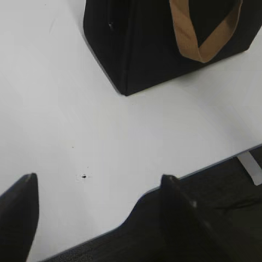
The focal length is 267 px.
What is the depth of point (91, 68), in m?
0.458
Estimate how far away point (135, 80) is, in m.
0.405
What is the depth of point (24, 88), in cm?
43.4
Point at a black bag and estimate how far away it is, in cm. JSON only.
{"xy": [147, 49], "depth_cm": 36.1}
